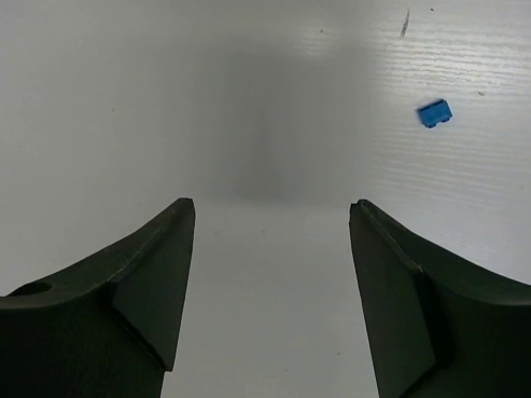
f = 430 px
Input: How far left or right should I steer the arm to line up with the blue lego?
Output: Looks like 9.2 cm right.
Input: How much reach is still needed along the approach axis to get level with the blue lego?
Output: Roughly 8.8 cm.
